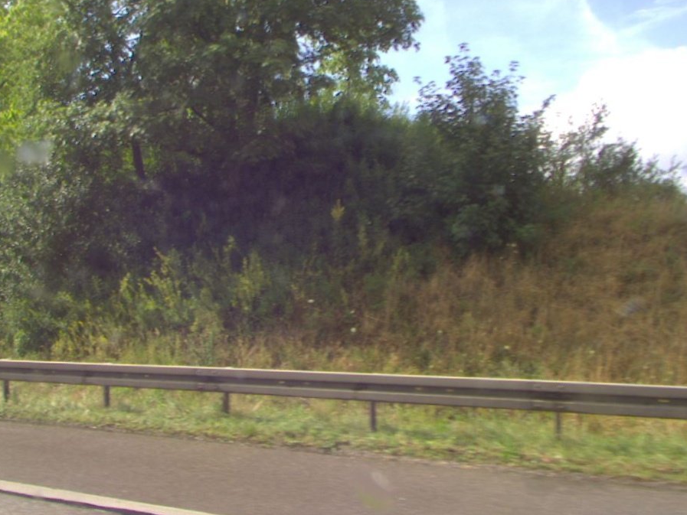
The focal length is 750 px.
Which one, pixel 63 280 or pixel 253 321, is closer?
pixel 253 321

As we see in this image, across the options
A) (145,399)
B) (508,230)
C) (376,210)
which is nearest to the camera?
(145,399)

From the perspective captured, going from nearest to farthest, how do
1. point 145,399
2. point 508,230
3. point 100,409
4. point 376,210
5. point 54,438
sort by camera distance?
point 54,438 → point 100,409 → point 145,399 → point 508,230 → point 376,210

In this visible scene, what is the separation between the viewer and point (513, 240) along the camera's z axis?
1441 centimetres

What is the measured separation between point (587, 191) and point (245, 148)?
709 cm

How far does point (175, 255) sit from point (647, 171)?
9.48m

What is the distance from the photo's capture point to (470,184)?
48.3 ft

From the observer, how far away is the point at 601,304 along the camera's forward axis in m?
13.1

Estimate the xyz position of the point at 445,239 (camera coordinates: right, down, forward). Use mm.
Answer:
(1872, -301, 14846)

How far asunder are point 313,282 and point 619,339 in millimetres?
5135

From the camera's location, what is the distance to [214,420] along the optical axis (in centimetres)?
929

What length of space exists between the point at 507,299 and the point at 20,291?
1008cm

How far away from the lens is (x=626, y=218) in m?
14.8

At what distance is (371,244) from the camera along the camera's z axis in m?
14.9

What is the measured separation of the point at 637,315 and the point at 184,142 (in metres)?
8.56

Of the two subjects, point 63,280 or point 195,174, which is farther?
point 195,174

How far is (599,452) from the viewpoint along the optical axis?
25.7 feet

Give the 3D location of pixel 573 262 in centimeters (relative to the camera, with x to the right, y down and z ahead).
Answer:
(396, 11, 1414)

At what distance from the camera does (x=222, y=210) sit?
662 inches

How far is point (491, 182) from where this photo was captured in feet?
46.7

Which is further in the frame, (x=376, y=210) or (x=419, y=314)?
(x=376, y=210)

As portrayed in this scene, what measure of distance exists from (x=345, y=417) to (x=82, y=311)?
7601 millimetres

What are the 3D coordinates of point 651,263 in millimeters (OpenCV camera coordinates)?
(5147, 136, 13936)
